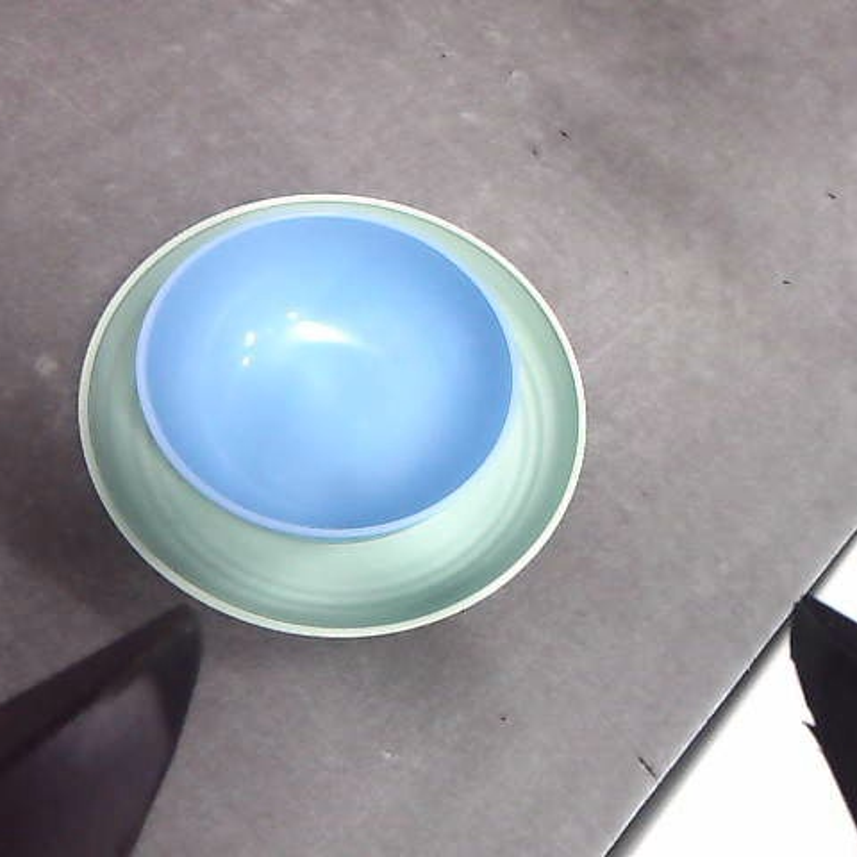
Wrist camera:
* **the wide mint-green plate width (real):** 192 mm.
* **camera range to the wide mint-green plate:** 302 mm.
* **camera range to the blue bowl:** 352 mm.
